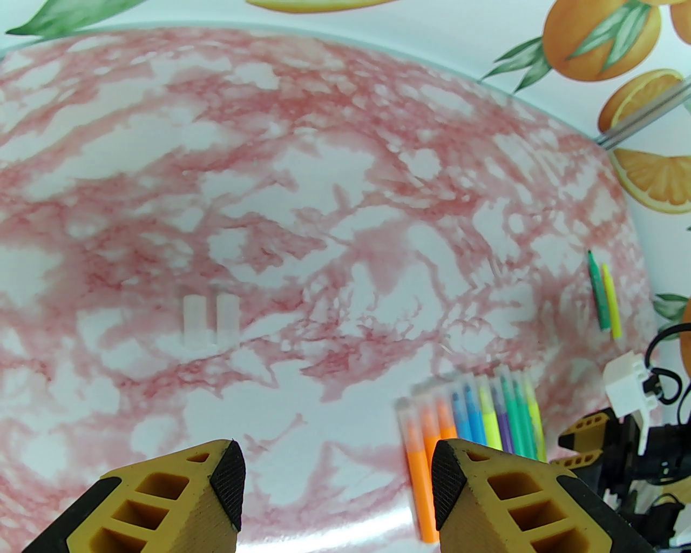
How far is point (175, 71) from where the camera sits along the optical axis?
0.915 ft

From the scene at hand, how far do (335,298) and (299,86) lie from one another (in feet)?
0.697

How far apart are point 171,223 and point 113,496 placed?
0.223 metres

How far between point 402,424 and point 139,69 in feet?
1.299

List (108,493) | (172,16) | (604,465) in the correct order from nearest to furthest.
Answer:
(108,493), (604,465), (172,16)

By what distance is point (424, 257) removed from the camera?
0.318 m

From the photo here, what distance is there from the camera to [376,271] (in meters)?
0.296

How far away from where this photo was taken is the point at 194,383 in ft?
0.732

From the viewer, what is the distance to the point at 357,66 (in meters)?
0.363

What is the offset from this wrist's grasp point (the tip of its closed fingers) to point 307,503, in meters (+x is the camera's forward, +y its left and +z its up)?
(0.133, 0.015, -0.116)

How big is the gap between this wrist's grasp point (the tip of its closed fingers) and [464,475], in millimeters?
41

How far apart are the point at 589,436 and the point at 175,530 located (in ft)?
1.274

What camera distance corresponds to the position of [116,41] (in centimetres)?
26.3

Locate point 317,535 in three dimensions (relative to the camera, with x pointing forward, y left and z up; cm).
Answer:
(21.9, 1.4, -19.1)

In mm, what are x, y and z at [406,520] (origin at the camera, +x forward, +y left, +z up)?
(245, -58, -199)

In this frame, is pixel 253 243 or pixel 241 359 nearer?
pixel 241 359

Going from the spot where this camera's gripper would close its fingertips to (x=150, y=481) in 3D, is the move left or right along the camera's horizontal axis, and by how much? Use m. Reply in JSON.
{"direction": "left", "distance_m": 0.037}

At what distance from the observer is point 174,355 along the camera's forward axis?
8.77 inches

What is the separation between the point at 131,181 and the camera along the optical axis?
24.1cm

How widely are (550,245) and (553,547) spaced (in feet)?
1.422

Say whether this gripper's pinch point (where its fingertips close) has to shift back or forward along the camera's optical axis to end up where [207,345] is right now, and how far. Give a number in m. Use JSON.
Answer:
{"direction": "forward", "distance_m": 0.142}

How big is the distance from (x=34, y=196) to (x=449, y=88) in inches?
18.93

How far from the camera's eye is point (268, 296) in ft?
0.848

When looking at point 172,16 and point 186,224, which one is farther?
point 172,16

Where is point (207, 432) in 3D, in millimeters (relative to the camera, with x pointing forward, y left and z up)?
(217, 86, -102)

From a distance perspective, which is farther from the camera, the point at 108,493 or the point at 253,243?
the point at 253,243

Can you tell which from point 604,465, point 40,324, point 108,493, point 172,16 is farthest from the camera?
point 172,16
